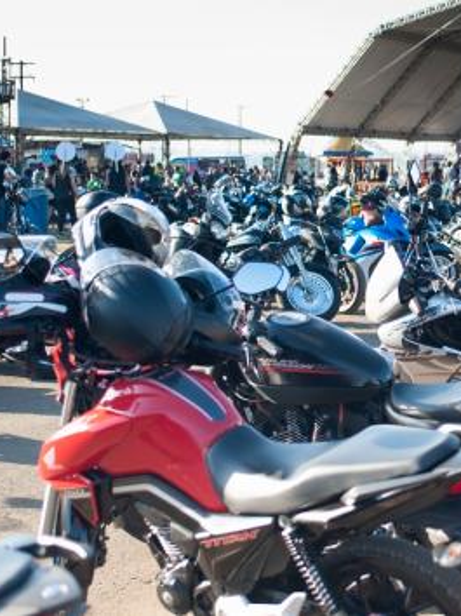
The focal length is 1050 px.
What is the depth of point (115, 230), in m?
3.340
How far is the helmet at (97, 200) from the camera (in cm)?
512.5
